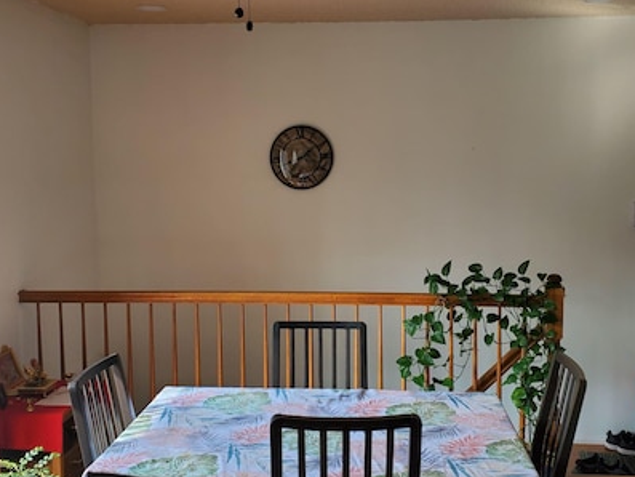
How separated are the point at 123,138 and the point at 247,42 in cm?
106

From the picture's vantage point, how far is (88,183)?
17.2 feet

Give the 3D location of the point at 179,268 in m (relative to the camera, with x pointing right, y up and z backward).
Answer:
(-0.95, -0.20, -5.36)

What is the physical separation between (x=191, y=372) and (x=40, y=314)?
4.68 ft

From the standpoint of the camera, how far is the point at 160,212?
210 inches

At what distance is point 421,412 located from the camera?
270 cm

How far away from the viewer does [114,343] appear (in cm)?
534

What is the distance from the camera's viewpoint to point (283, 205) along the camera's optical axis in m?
5.28

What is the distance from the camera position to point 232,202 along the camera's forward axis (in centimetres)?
530

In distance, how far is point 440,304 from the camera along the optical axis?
384 centimetres

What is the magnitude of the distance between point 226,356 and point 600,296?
2.56 metres

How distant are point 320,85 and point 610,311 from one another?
2.44 meters

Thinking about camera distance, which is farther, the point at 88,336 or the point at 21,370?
the point at 88,336

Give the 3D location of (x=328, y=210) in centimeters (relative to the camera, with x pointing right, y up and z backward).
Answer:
(8, 19, -525)

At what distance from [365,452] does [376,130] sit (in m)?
3.40

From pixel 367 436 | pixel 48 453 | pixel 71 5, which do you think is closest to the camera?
pixel 367 436

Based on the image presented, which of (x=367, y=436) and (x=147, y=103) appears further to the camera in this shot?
(x=147, y=103)

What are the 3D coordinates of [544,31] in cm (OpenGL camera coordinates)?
(147, 134, -503)

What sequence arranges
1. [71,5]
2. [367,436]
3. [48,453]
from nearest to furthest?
[367,436]
[48,453]
[71,5]

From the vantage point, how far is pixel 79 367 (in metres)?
4.87

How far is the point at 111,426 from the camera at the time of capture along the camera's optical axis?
277cm

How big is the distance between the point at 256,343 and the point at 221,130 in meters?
1.47
